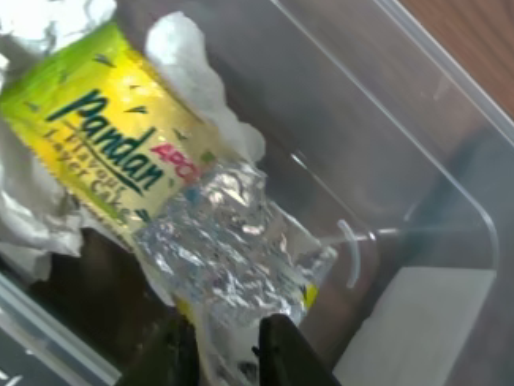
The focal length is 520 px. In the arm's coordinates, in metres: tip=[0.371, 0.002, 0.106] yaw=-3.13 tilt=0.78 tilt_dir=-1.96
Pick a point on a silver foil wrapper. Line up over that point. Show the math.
Silver foil wrapper: pixel (219, 238)
Where the gripper would land: (112, 312)
Offset right in the image ≈ 0.026 m
Offset up in the image ≈ 0.026 m
Image right, in the arm's axes = (cos(yaw), sin(yaw)) = (cos(-3.13), sin(-3.13)) = (-1.000, -0.012)
Image up, in the arm's axes = (-sin(yaw), cos(yaw)) = (0.012, -1.000)
Move = offset right × image right + offset up × image up = 0.026 × (-1.000, -0.012) + 0.026 × (0.012, -1.000) = (-0.026, -0.026) m
Goal = tip + move = (0.371, 0.002) + (-0.026, -0.026) = (0.345, -0.024) m
Length of the move = √((-0.026)² + (-0.026)²) = 0.037 m
Lined up to begin with (within 0.02 m)? 0.037 ≥ 0.02, so no
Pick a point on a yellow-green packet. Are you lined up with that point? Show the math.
Yellow-green packet: pixel (108, 135)
Where the gripper would land: (112, 312)
Offset right in the image ≈ -0.011 m
Offset up in the image ≈ 0.061 m
Image right, in the arm's axes = (cos(yaw), sin(yaw)) = (cos(-3.13), sin(-3.13)) = (-1.000, -0.012)
Image up, in the arm's axes = (-sin(yaw), cos(yaw)) = (0.012, -1.000)
Move = offset right × image right + offset up × image up = -0.011 × (-1.000, -0.012) + 0.061 × (0.012, -1.000) = (0.012, -0.061) m
Goal = tip + move = (0.371, 0.002) + (0.012, -0.061) = (0.383, -0.059) m
Length of the move = √(0.012² + (-0.061)²) = 0.062 m
Lined up (within 0.02 m)? 0.062 ≥ 0.02, so no
